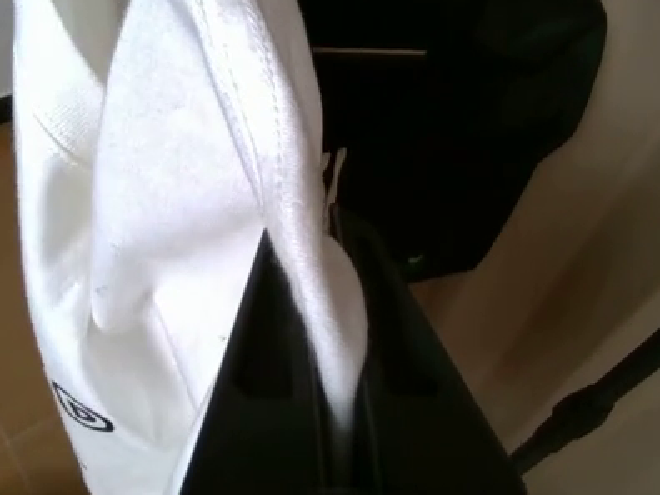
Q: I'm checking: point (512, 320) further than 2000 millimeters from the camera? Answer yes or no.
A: No
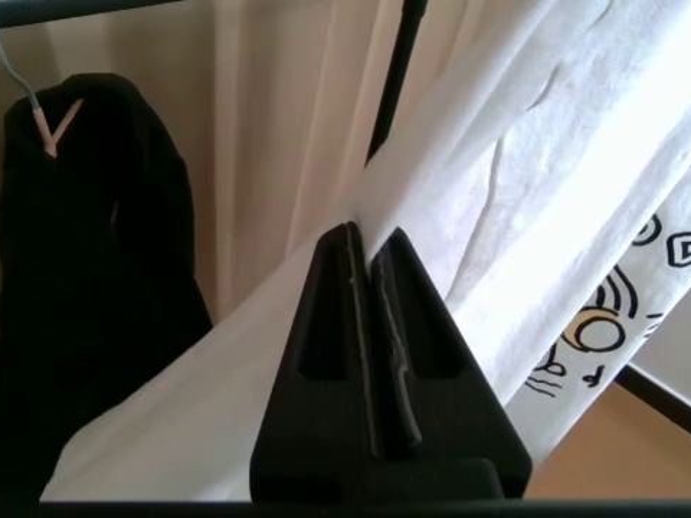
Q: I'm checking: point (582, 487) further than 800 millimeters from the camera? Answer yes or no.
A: Yes
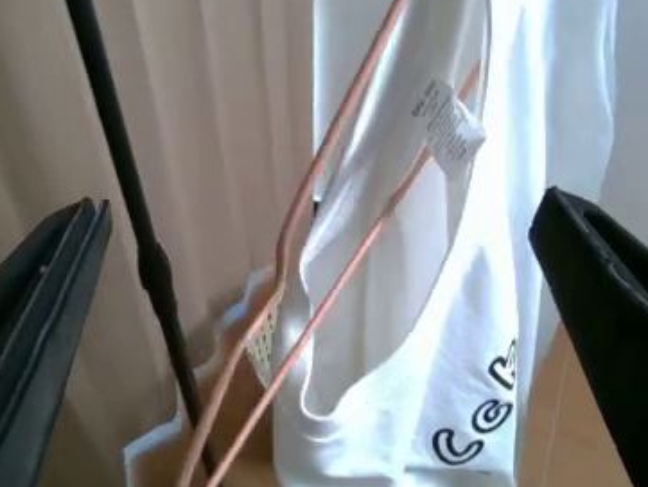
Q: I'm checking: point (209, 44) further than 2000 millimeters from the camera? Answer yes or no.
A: No
